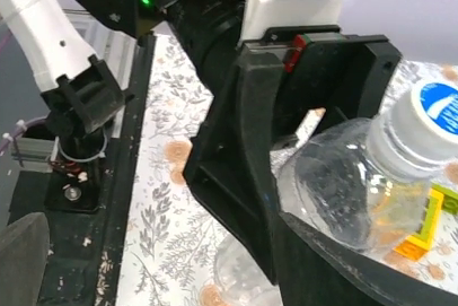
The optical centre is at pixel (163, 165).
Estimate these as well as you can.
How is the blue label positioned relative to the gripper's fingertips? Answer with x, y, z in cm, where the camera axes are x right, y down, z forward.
10.5, -3.8, 0.7
